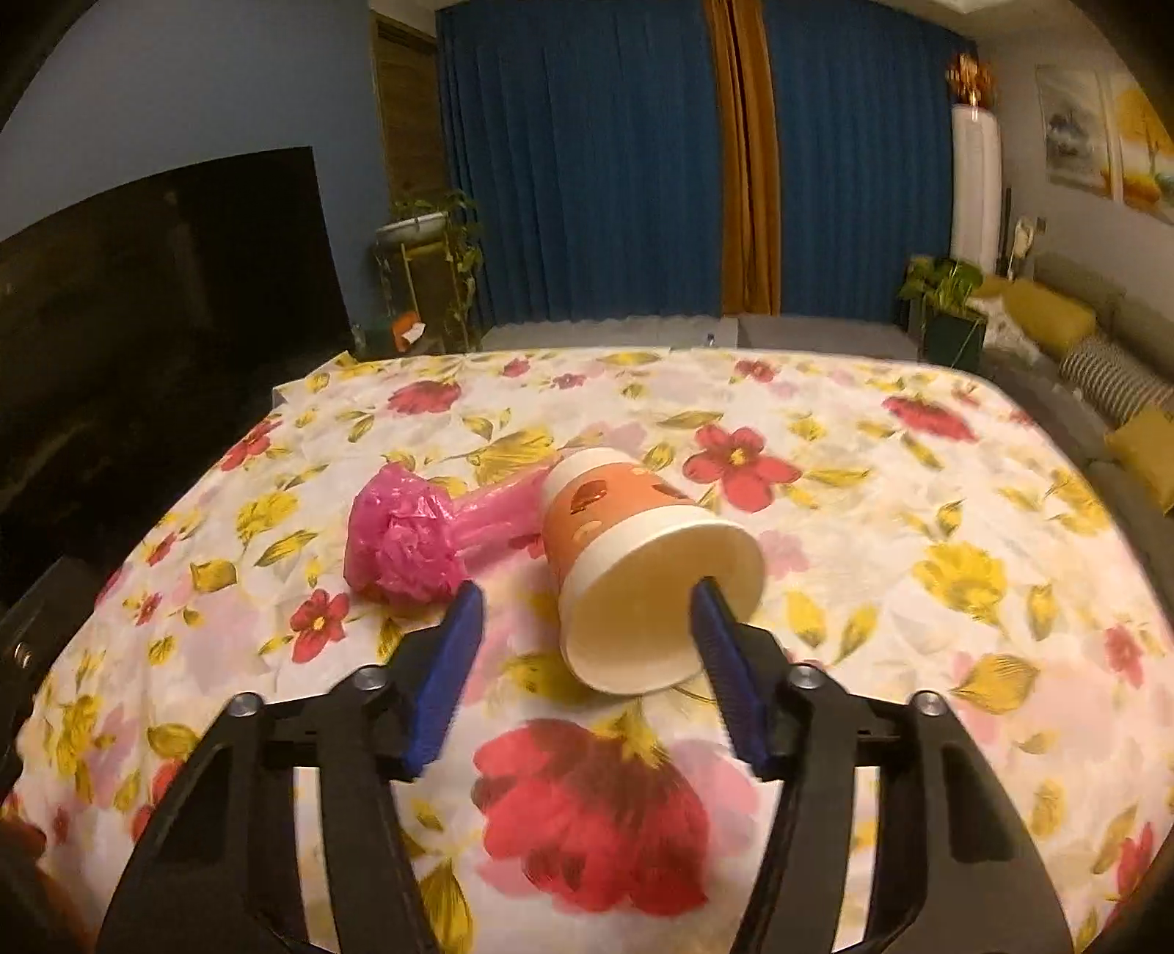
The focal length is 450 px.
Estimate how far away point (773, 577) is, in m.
0.19
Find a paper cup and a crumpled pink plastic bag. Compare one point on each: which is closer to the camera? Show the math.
Paper cup: at (646, 573), depth ≈ 12.3 cm
Crumpled pink plastic bag: at (419, 536), depth ≈ 17.2 cm
Comparison: 12.3 < 17.2
Answer: paper cup
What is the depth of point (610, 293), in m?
2.69
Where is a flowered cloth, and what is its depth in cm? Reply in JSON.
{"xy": [918, 529], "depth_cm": 19.3}
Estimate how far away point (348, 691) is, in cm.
6.8
